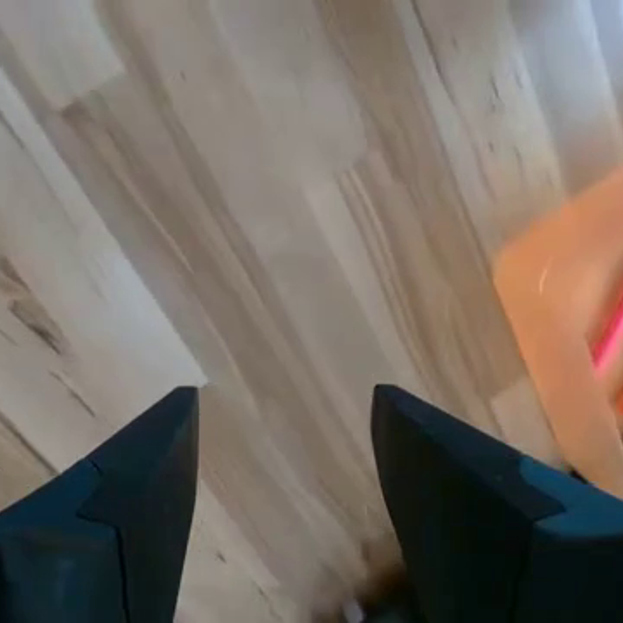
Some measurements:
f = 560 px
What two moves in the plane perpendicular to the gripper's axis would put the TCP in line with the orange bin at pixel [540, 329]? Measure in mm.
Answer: Shift 154 mm right and 61 mm down.
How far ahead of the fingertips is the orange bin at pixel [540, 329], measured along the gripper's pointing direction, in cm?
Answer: Roughly 18.9 cm.
